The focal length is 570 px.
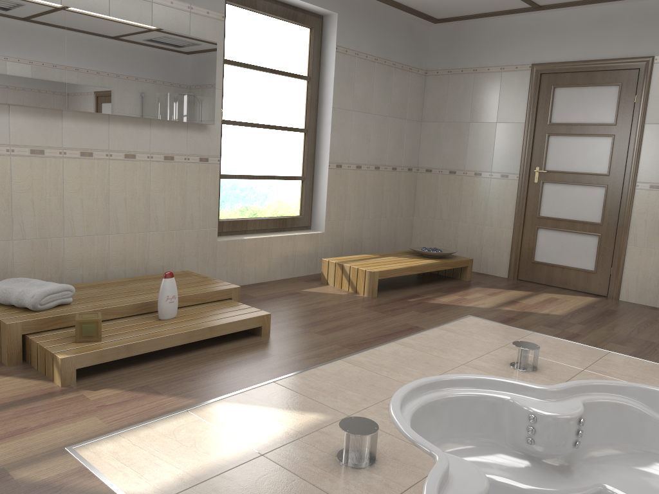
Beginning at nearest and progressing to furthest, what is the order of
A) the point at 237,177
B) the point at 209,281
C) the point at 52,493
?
1. the point at 52,493
2. the point at 209,281
3. the point at 237,177

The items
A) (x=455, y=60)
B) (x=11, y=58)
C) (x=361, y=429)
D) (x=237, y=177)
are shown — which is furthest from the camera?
(x=455, y=60)

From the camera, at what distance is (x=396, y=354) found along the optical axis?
10.9ft

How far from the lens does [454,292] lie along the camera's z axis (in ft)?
16.6

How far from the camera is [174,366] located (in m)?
2.94

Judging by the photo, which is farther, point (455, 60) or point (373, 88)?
point (455, 60)

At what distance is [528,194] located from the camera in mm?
5680

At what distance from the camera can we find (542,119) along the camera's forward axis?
5.53 meters

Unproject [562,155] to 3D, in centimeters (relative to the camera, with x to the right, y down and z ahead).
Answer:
(222, -88, 545)

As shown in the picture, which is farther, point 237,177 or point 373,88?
point 373,88

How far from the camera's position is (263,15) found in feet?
15.8

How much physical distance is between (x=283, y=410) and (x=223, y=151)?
2744mm

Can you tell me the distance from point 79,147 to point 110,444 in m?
2.18

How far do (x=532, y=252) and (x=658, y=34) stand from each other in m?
2.18

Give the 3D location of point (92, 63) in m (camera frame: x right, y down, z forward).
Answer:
(-1.47, -1.14, 3.55)

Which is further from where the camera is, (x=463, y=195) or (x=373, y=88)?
(x=463, y=195)

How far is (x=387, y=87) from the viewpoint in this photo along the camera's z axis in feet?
19.3

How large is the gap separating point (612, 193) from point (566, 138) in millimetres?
682

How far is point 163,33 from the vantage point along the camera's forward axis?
3.86 m

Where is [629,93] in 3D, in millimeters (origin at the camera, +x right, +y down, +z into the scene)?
(2634, -1347, 5007)

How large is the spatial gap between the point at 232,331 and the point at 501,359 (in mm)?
1594

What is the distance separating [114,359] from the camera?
2.79 meters

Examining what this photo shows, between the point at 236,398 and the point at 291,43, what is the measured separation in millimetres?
3519
